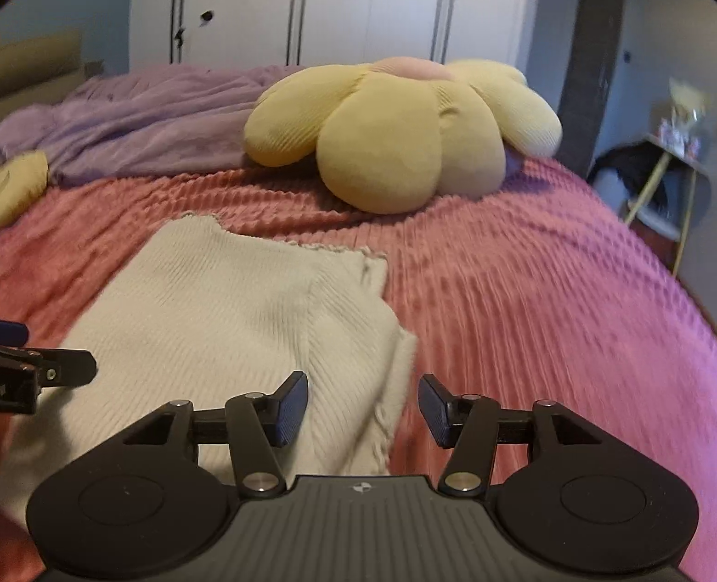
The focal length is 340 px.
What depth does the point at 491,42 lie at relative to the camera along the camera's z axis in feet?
4.683

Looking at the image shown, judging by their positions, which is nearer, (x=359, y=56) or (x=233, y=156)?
(x=233, y=156)

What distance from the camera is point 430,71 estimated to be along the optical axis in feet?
1.436

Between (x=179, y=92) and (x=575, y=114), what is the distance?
11.258 feet

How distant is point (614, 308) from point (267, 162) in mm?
457

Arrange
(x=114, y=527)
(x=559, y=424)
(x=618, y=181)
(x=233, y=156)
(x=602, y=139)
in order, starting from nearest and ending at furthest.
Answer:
(x=114, y=527), (x=559, y=424), (x=233, y=156), (x=618, y=181), (x=602, y=139)

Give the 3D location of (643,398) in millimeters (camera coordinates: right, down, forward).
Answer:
(231, 85, 195)

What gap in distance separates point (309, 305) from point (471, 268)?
17.7 centimetres

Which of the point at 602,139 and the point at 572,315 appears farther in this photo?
the point at 602,139

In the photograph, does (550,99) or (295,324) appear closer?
(295,324)

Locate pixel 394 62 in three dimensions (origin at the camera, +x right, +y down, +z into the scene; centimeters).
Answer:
(5.4, -35.7, 44.5)

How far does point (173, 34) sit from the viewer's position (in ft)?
4.857

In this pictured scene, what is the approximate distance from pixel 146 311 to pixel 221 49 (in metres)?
2.143

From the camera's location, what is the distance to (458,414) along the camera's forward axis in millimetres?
94

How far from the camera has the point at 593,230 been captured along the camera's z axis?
0.412m

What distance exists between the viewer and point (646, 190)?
1.276m

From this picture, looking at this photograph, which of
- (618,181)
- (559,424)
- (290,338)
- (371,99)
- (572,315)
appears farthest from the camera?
(618,181)

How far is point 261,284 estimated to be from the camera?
0.700ft

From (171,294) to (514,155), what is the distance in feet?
1.738

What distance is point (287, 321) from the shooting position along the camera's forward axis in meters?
0.184

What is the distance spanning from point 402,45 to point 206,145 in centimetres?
161.0

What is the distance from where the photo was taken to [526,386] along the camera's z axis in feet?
0.682

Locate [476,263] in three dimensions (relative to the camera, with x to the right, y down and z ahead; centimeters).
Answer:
(11.3, -2.7, 31.6)
